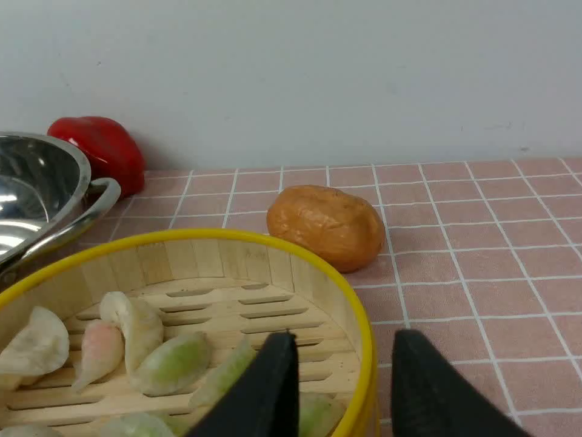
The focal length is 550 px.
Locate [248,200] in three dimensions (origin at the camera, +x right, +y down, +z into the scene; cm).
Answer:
(-4.1, -1.7, 53.5)

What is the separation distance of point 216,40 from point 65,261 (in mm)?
273

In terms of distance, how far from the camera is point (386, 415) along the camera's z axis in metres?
0.305

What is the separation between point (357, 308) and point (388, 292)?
104 mm

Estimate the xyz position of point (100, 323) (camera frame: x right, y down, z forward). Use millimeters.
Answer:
(-119, 65, 352)

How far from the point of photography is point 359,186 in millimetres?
538

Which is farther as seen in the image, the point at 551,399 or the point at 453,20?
the point at 453,20

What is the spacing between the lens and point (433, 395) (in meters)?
0.085

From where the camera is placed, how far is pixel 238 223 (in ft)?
1.643

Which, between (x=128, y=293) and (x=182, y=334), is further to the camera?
(x=128, y=293)

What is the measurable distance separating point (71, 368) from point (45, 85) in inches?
13.66

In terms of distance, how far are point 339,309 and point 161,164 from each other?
0.350 m

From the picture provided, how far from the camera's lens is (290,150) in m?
0.595

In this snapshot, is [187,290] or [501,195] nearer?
[187,290]

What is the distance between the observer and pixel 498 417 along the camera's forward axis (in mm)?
79

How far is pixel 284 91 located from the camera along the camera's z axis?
56.2cm

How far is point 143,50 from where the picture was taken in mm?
553

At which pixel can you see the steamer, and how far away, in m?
(199, 297), 0.397 m
